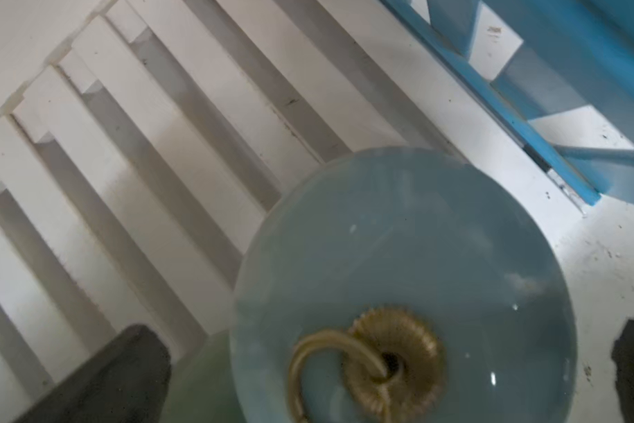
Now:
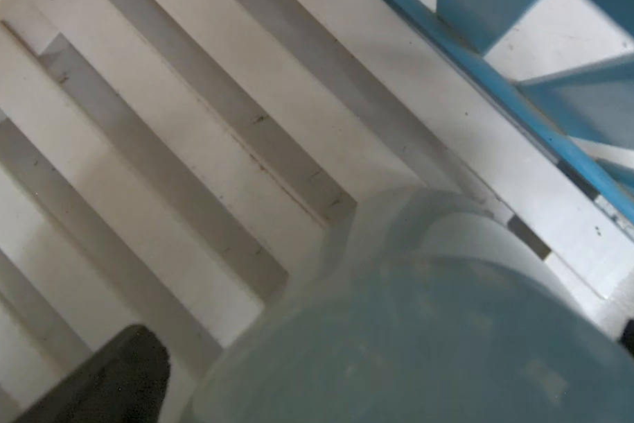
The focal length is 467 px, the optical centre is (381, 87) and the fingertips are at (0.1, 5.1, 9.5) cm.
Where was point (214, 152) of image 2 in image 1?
[258, 121]
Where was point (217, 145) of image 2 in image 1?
[260, 115]
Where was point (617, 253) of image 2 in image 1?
[563, 214]
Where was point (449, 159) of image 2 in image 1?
[434, 134]
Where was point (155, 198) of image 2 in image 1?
[211, 154]
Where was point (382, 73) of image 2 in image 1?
[388, 67]
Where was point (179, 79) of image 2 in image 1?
[235, 66]
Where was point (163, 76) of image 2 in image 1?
[223, 63]
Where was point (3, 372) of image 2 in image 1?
[87, 281]
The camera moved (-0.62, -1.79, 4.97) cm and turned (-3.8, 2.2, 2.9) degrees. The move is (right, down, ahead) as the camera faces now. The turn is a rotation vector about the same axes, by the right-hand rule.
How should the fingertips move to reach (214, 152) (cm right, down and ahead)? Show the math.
Match in image 1: (258, 121)
Lens distortion: small
With the camera's turn undone = (258, 121) rotated by (3.8, -2.2, -2.9) degrees = (240, 97)
Parallax in y = 97 - 152 = -55 px
Pixels from centre = 97 - 87 = 10 px
Depth = (focal length · move down - pixels from centre · move ahead) / parallax = (467 · (-1.79) - 10 · 4.97) / (-55) = (-835.93 - 49.7) / (-55) = -885.63 / (-55) = 16.1 cm
Right of the camera = (x - centre x) · depth / focal length = (214 - 381) · 16.1 / 467 = -5.8 cm
Down from the camera = (y - centre y) · depth / focal length = (152 - 87) · 16.1 / 467 = 2.2 cm
Offset = (right, down, depth) - fingertips = (-5.8, 2.2, 16.1) - (0.1, 5.1, 9.5) = (-5.9, -2.9, 6.6) cm
Would the fingertips close on that exact spot? no
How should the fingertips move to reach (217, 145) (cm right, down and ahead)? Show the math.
Match in image 1: (260, 115)
Lens distortion: small
With the camera's turn undone = (260, 115) rotated by (3.8, -2.2, -2.9) degrees = (242, 91)
Parallax in y = 91 - 145 = -54 px
Pixels from centre = 91 - 87 = 4 px
Depth = (focal length · move down - pixels from centre · move ahead) / parallax = (467 · (-1.79) - 4 · 4.97) / (-54) = (-835.93 - 19.88) / (-54) = -855.81 / (-54) = 15.8 cm
Right of the camera ≈ -5.6 cm
Down from the camera ≈ 1.8 cm
Offset = (right, down, depth) - fingertips = (-5.6, 1.8, 15.8) - (0.1, 5.1, 9.5) = (-5.7, -3.3, 6.3) cm
Would the fingertips close on that exact spot? no
